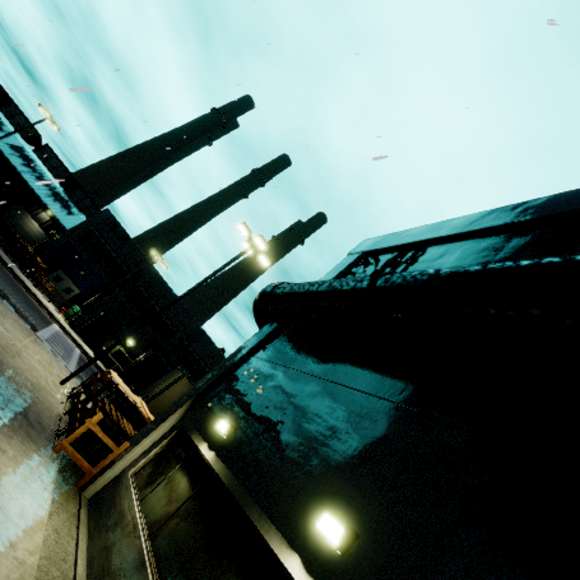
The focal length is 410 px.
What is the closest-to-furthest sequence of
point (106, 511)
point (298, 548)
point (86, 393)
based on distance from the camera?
1. point (298, 548)
2. point (106, 511)
3. point (86, 393)

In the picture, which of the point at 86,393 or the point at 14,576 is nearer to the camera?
the point at 14,576

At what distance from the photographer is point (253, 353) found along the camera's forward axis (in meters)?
11.7

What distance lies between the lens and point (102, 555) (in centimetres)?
765

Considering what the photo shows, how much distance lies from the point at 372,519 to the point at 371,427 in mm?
1494

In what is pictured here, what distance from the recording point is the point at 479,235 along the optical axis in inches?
363

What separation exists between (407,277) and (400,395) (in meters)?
1.86

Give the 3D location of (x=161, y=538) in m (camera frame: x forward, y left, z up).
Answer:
(7.19, 2.06, -4.14)

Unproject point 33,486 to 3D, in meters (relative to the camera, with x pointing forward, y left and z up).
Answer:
(8.09, 4.55, -3.57)

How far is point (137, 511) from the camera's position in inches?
327

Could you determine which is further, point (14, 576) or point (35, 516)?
point (35, 516)

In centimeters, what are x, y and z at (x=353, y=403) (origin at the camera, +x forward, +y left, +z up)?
(675, -112, -189)

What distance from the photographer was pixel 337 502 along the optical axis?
5.13m

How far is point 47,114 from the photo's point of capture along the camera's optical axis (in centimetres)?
3790

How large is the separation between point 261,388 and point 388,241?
20.4 ft

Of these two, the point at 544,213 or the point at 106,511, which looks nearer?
the point at 544,213

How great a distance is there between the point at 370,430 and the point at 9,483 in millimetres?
6049

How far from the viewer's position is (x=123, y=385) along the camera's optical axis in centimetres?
1574

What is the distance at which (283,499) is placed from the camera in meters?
5.84

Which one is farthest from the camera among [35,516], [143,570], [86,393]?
[86,393]

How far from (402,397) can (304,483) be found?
73.9 inches

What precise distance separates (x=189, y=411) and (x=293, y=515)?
6.35 meters

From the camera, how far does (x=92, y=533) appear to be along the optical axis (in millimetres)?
8617
